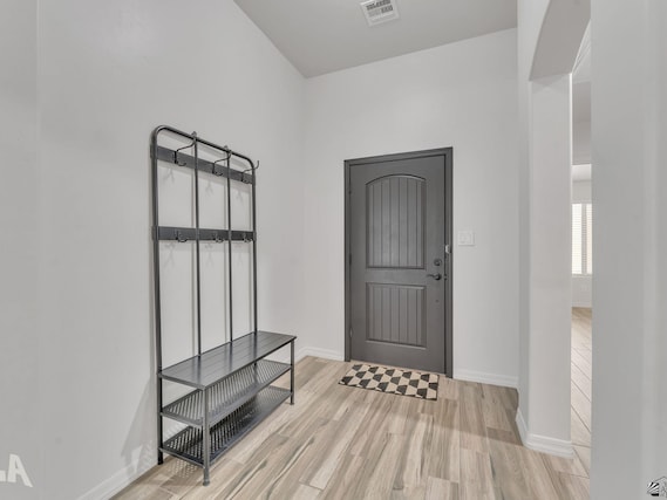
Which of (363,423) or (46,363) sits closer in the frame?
(46,363)

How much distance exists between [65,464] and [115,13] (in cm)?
208

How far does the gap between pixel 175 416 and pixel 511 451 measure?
6.15ft

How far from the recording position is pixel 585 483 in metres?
1.56

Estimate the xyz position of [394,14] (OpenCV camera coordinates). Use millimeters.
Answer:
(477, -1855, 2482)

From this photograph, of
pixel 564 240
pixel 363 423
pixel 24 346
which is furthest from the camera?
pixel 363 423

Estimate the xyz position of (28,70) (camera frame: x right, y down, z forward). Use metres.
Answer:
(-1.19, -0.70, 1.20)

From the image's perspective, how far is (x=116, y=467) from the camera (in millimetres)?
1490

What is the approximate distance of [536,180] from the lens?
1.78 m

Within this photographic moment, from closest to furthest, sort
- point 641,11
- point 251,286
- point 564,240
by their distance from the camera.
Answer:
point 641,11 < point 564,240 < point 251,286

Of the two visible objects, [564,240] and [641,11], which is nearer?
[641,11]

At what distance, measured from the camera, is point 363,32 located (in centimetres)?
269

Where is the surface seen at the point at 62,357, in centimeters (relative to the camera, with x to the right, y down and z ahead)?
(-114, 45, 130)

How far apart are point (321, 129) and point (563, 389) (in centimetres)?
297

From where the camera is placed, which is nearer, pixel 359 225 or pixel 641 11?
pixel 641 11

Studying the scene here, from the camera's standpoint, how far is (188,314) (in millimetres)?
1904

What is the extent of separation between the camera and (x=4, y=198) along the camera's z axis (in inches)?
45.5

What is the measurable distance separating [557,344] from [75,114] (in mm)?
2665

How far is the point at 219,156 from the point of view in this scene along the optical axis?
86.1 inches

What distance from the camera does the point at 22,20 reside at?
1179 mm

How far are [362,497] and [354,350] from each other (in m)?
1.75

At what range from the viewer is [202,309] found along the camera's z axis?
201 centimetres

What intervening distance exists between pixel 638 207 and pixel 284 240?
2.64 meters
